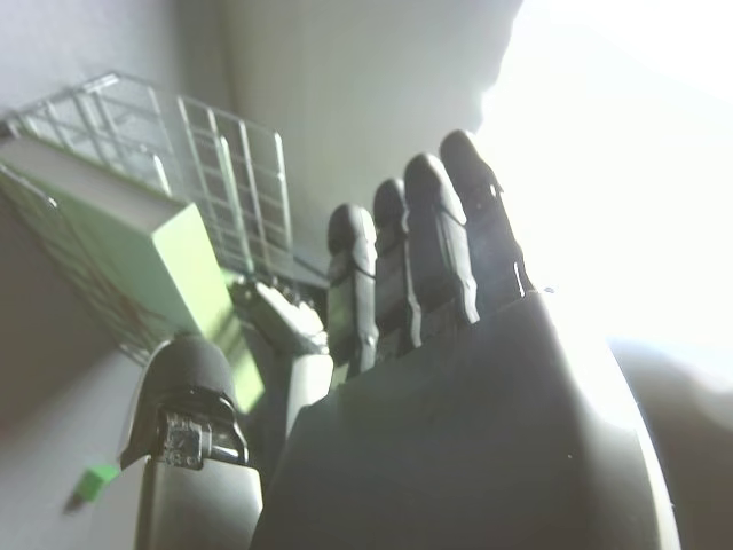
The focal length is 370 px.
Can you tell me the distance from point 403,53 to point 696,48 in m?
0.227

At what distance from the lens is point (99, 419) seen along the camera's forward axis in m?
0.399

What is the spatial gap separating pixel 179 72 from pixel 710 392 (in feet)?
2.579

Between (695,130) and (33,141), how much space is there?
49.4 cm

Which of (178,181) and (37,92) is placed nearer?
(37,92)

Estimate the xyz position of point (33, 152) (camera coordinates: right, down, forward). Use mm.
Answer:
(-211, -79, 216)

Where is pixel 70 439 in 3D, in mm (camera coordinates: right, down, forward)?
(-326, 158, 374)

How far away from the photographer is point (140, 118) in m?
0.303

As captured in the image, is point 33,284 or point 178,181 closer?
point 33,284

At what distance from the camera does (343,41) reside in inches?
13.05

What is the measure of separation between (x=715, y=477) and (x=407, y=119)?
86.1 cm

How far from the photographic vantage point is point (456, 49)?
1.033 feet

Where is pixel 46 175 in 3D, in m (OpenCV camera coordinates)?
(-0.188, -0.060, 0.200)

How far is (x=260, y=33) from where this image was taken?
342 mm

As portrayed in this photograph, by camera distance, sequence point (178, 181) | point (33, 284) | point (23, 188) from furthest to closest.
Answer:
point (178, 181)
point (33, 284)
point (23, 188)

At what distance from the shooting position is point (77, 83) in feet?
0.832

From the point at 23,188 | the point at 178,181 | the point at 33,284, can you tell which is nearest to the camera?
the point at 23,188

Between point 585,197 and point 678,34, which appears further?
point 585,197

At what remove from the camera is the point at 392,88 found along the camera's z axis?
1.146 ft

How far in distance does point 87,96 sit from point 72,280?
0.141 metres

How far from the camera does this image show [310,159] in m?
0.425

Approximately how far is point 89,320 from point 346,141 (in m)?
0.305

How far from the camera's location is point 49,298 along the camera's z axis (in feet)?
0.988
